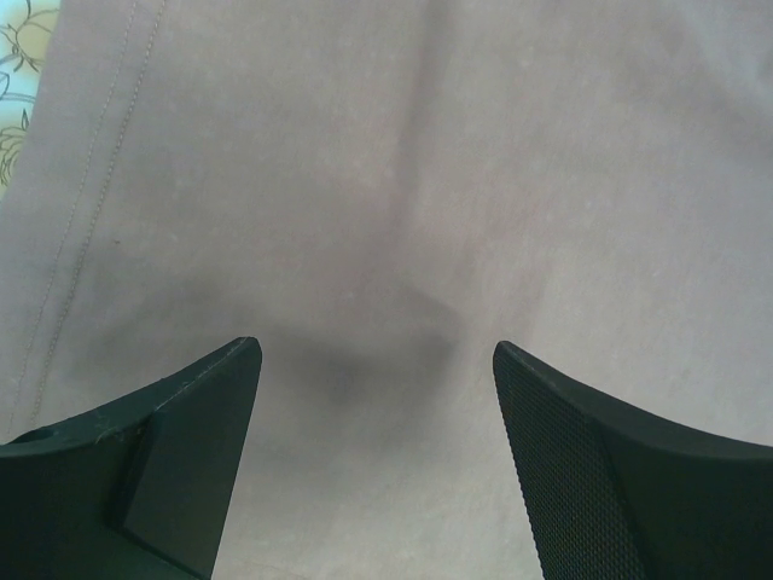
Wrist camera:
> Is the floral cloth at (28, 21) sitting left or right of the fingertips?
Left
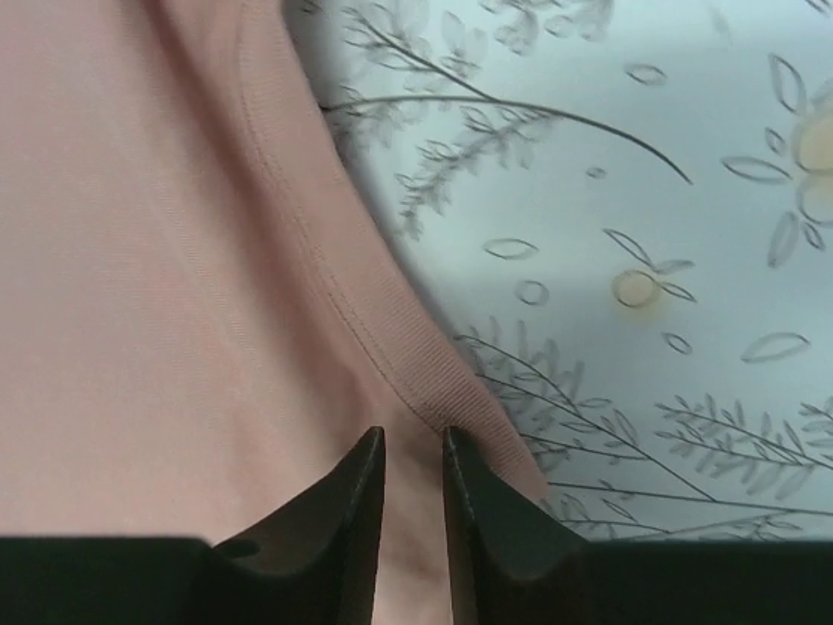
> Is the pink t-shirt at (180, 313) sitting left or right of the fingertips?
Left
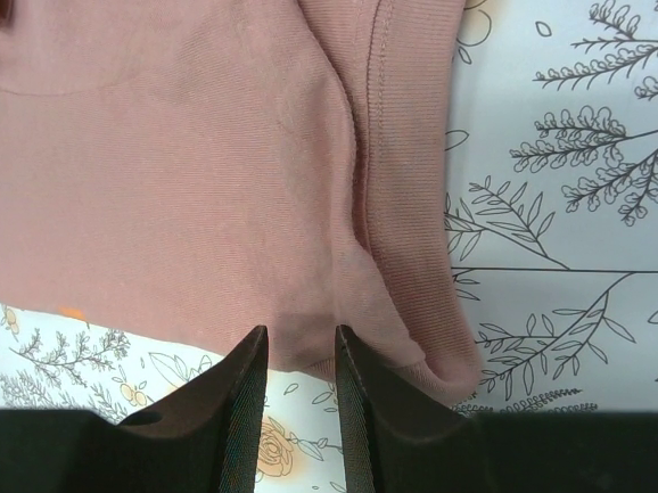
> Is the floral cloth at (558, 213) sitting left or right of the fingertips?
Right
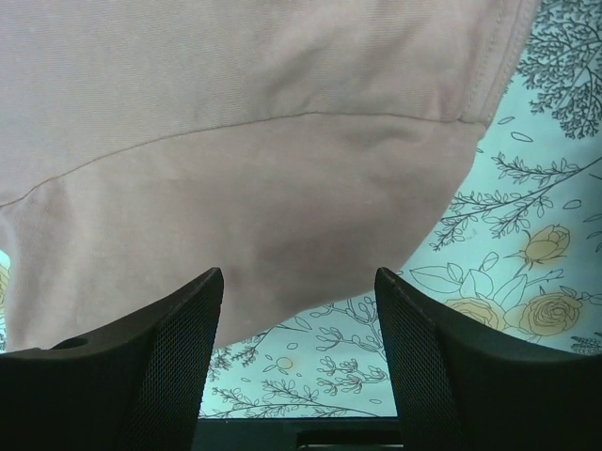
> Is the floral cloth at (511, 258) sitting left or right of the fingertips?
Right
